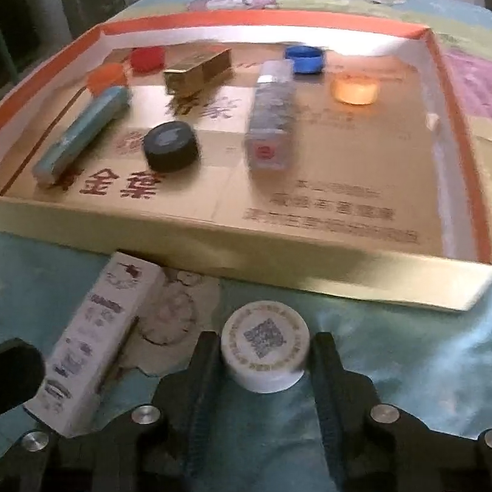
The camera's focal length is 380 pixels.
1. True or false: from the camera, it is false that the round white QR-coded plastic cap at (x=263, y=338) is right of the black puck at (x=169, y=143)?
false
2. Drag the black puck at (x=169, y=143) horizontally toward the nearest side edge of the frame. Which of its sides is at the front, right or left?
left
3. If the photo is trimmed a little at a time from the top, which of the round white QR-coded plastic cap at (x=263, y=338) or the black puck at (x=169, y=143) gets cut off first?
the black puck
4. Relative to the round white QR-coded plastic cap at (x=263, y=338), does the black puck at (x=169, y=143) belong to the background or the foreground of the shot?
the background
